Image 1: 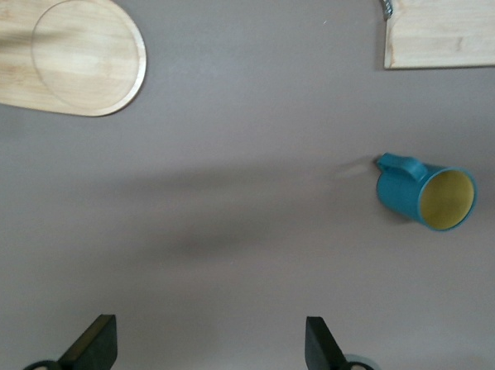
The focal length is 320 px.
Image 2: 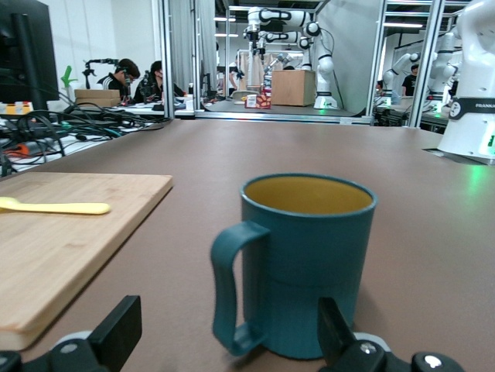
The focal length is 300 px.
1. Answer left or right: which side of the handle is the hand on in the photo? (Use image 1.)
left
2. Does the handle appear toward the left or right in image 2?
left
